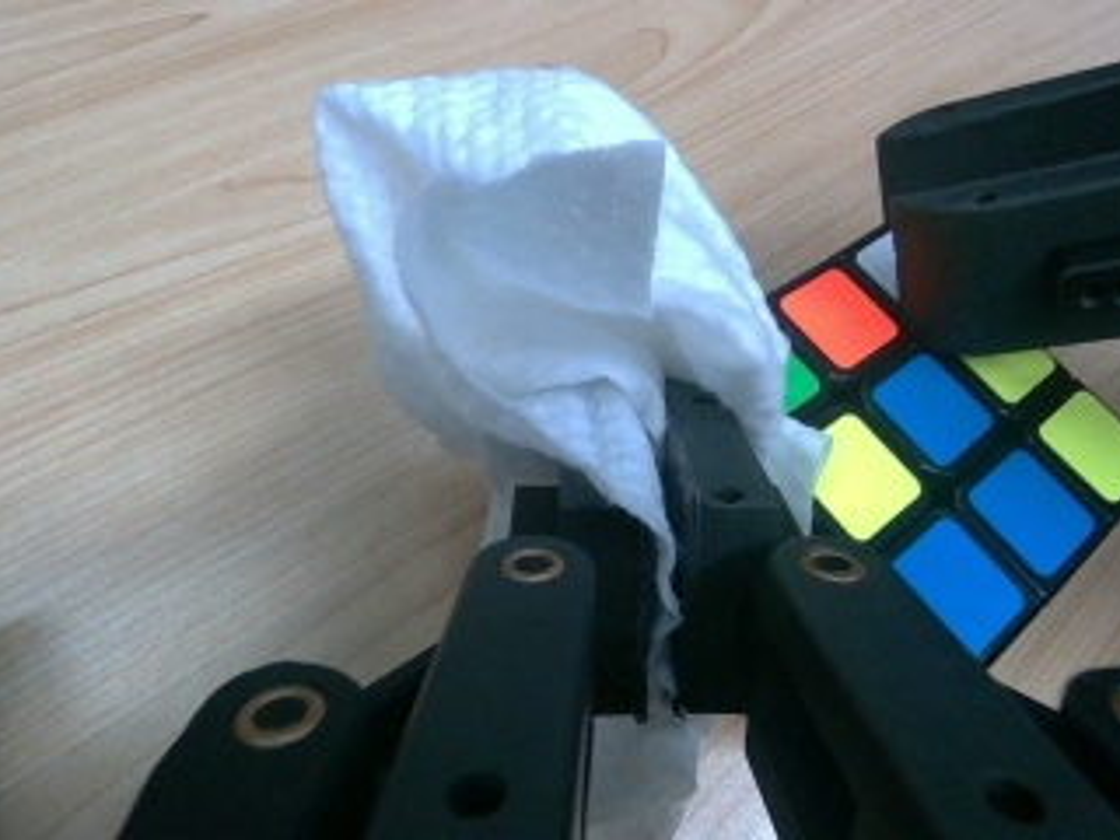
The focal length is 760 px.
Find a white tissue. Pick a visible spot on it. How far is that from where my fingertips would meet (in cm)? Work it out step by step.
Where the fingertips would meet: pixel (631, 471), depth ≈ 11.4 cm
White tissue: pixel (547, 257), depth ≈ 7.9 cm
Ahead = object depth − fingertip depth = 7.9 − 11.4 = -3.5 cm
Right of the fingertips ≈ -1.2 cm
Down from the fingertips ≈ -2.4 cm
Total distance = √(ahead² + right² + down²) = √((-3.5)² + (-1.2)² + (-2.4)²) = 4.4 cm
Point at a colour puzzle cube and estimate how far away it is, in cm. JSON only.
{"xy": [985, 474], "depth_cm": 10.4}
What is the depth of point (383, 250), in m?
0.082
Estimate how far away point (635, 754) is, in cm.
8.6
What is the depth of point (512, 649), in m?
0.059
